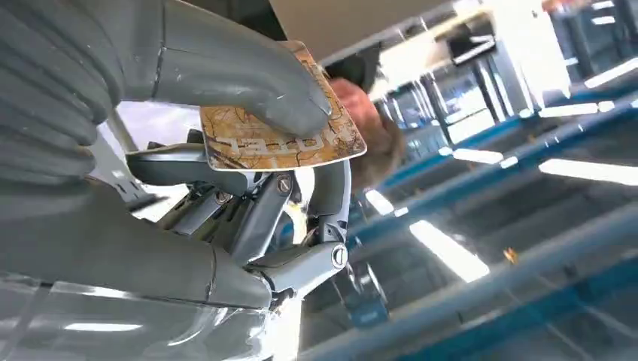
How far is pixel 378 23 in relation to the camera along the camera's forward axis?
13.95 inches

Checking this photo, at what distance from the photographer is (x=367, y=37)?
13.94 inches

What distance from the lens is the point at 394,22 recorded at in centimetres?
35.3

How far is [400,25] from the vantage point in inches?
13.90

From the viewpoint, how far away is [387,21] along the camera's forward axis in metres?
0.35

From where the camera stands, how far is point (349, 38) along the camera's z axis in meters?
0.35

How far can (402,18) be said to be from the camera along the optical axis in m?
0.35
